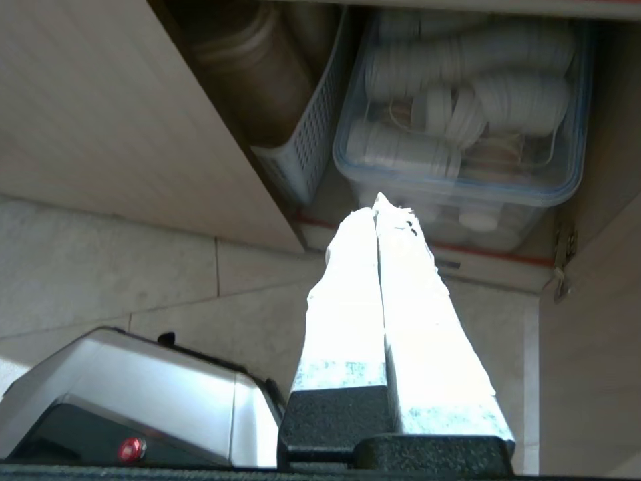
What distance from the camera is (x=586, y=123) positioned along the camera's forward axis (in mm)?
513

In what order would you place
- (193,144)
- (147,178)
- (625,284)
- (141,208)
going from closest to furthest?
(625,284), (193,144), (147,178), (141,208)

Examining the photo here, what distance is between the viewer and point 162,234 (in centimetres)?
94.3

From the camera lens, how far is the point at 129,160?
0.609 m

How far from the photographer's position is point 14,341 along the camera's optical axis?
2.981 ft

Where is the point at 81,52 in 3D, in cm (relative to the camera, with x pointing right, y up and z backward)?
(-21.5, 16.9, -39.2)

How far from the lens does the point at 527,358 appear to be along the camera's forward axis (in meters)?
0.705

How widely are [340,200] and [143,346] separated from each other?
400 millimetres

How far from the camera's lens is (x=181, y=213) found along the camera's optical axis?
775 mm

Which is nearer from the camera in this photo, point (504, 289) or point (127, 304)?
point (504, 289)

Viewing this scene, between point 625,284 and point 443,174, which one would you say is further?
point 443,174

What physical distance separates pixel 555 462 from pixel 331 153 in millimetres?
594

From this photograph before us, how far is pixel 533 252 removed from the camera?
2.183 ft

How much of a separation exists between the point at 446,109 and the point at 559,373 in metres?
0.378

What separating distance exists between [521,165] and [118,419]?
580mm

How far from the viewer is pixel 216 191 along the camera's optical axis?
0.630 m

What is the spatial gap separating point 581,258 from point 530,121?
0.200 m

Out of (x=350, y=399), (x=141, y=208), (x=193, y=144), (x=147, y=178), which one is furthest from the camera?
(x=141, y=208)

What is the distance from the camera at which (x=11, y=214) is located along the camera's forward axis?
3.455 ft

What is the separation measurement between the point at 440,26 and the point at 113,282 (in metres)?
0.793

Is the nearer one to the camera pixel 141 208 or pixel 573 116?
pixel 573 116

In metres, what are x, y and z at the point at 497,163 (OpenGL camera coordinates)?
(0.222, 0.097, -0.531)

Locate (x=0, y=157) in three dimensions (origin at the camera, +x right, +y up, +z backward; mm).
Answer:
(-540, 141, -743)
